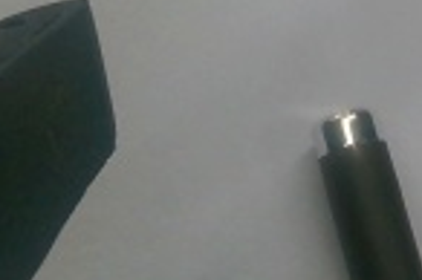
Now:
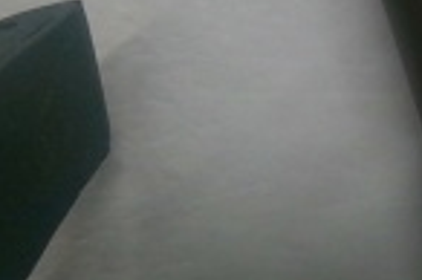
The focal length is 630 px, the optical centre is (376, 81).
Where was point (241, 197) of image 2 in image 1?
out of view
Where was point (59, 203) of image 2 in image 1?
on the gripper
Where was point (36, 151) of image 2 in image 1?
on the gripper
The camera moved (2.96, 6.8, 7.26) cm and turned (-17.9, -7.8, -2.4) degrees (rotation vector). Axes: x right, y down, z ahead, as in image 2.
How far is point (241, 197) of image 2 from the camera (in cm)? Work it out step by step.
Match in image 1: out of view, so can't triangulate
Estimated depth ≈ 9.9 cm
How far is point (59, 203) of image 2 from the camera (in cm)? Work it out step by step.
Match in image 1: it moves with the camera, so can't triangulate
Estimated depth ≈ 7.3 cm
